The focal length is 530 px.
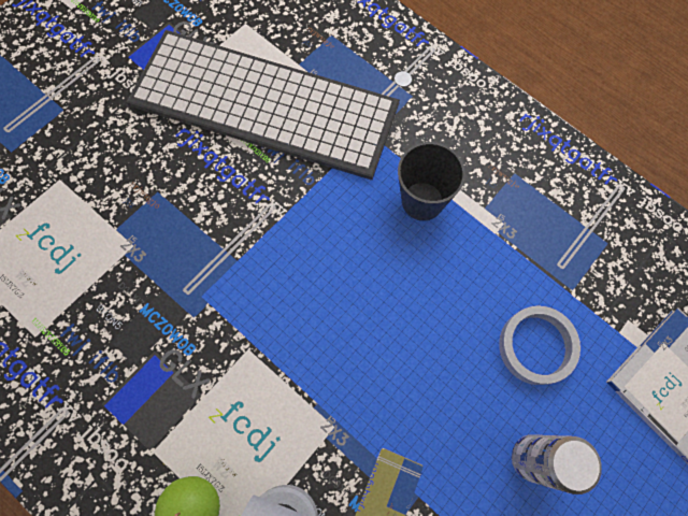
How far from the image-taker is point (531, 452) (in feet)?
1.823

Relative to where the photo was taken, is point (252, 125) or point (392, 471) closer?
point (392, 471)

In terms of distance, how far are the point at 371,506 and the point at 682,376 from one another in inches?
16.30

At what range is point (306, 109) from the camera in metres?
0.755

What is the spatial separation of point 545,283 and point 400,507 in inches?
13.15

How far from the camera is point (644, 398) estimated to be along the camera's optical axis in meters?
0.628

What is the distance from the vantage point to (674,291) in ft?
2.245

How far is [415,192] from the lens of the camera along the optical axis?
0.728 metres

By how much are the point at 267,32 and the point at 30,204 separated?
1.336 feet

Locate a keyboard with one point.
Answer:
(266, 103)

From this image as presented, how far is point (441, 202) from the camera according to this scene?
0.632 meters

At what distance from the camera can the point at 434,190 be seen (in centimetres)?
72.8

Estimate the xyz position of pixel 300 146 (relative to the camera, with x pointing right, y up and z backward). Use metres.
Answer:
(-0.058, 0.152, -0.737)

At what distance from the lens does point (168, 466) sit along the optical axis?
635mm

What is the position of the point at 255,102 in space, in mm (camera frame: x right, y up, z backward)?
(-123, 217, -759)

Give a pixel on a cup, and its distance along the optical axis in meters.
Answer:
(429, 178), 0.721 meters

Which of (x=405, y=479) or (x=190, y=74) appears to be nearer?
(x=405, y=479)

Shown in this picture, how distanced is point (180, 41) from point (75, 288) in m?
0.376
